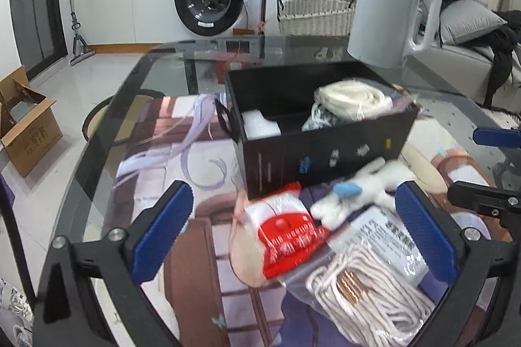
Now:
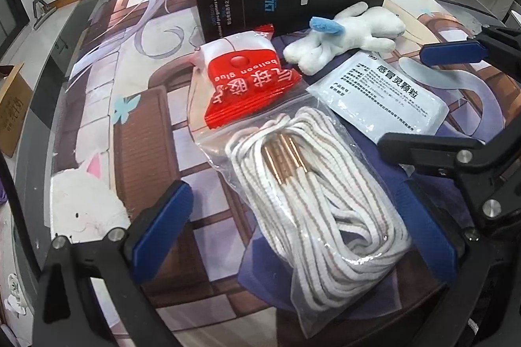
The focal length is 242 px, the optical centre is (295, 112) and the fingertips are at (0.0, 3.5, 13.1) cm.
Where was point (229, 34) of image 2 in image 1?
[269, 191]
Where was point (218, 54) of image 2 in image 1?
[265, 218]
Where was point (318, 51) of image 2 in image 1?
[338, 210]
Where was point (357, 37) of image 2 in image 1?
[372, 194]
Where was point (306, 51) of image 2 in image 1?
[329, 211]
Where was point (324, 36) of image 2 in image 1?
[345, 197]
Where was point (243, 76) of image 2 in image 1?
[290, 241]
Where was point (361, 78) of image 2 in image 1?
[370, 235]
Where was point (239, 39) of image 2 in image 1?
[279, 201]
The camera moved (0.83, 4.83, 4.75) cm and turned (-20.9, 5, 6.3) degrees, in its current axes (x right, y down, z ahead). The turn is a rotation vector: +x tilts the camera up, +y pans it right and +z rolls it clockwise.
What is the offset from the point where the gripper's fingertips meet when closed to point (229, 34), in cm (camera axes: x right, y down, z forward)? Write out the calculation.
Match in image 1: (269, 191)
Lens distortion: too large to triangulate
Depth by eye ≈ 16.1 cm
Right of the camera ≈ -4.7 cm
Down from the camera ≈ -5.5 cm
From the fingertips = (right, down, depth) − fingertips = (-4.7, -5.5, 16.1) − (0.0, 3.5, 13.1) = (-4.7, -9.0, 3.0) cm
Between the fingers? no
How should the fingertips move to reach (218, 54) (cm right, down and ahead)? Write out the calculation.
Match in image 1: (265, 218)
Lens distortion: too large to triangulate
Depth by eye ≈ 14.0 cm
Right of the camera ≈ -4.7 cm
Down from the camera ≈ -3.5 cm
From the fingertips = (right, down, depth) − fingertips = (-4.7, -3.5, 14.0) − (0.0, 3.5, 13.1) = (-4.7, -7.0, 0.9) cm
Between the fingers? no
